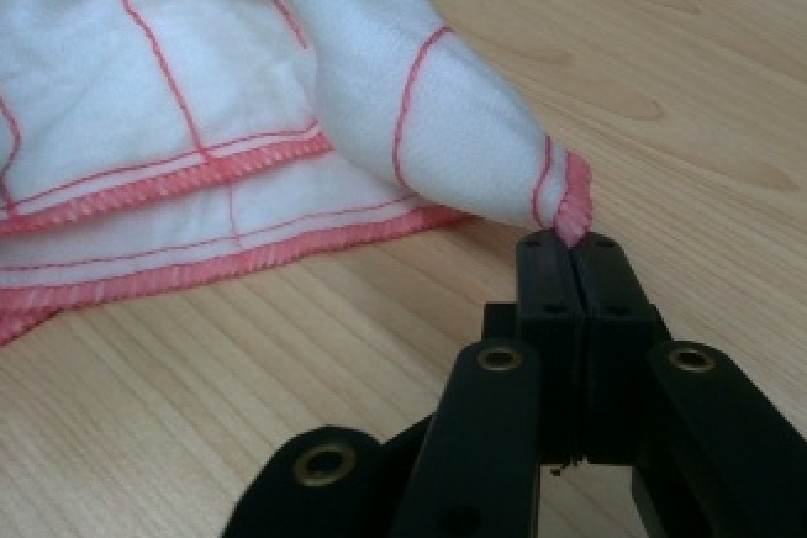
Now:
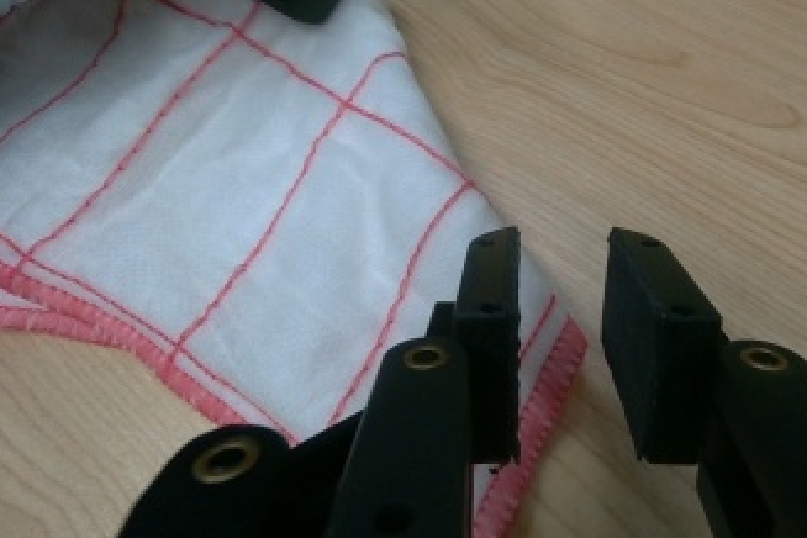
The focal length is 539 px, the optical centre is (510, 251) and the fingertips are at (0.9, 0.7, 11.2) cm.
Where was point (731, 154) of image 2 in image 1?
[603, 140]
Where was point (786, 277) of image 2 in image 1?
[643, 243]
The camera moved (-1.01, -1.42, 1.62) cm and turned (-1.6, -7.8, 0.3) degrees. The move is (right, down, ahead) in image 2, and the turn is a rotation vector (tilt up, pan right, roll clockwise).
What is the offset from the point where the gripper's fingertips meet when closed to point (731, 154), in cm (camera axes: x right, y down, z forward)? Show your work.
Match in image 1: (603, 140)
Lens distortion: small
With the camera's turn undone = (603, 140) rotated by (1.6, 7.8, -0.3) degrees = (681, 119)
Shift in x = 681 - 731 = -50 px
Pixels from centre = 681 - 510 = 171 px
Depth = (focal length × move right - pixels from centre × move ahead) / shift = (539 × (-1.01) - 171 × 1.62) / (-50) = (-544.39 - 277.02) / (-50) = -821.41 / (-50) = 16.4 cm
Right of the camera = (x - centre x) × depth / focal length = (731 - 510) × 16.4 / 539 = 6.7 cm
Down from the camera = (y - centre y) × depth / focal length = (154 - 251) × 16.4 / 539 = -3.0 cm
From the fingertips = (right, down, depth) - fingertips = (6.7, -3.0, 16.4) - (0.9, 0.7, 11.2) = (5.8, -3.7, 5.2) cm
If I closed now, would that point be between the fingertips? no
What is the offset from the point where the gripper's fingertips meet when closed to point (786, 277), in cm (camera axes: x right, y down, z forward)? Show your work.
Match in image 1: (643, 243)
Lens distortion: small
With the camera's turn undone = (643, 243) rotated by (1.6, 7.8, -0.3) degrees = (724, 226)
Shift in x = 724 - 786 = -62 px
Pixels from centre = 724 - 510 = 214 px
Depth = (focal length × move right - pixels from centre × move ahead) / shift = (539 × (-1.01) - 214 × 1.62) / (-62) = (-544.39 - 346.68) / (-62) = -891.07 / (-62) = 14.4 cm
Right of the camera = (x - centre x) × depth / focal length = (786 - 510) × 14.4 / 539 = 7.4 cm
Down from the camera = (y - centre y) × depth / focal length = (277 - 251) × 14.4 / 539 = 0.7 cm
From the fingertips = (right, down, depth) - fingertips = (7.4, 0.7, 14.4) - (0.9, 0.7, 11.2) = (6.5, 0.0, 3.2) cm
If I closed now, would that point be between the fingertips? no
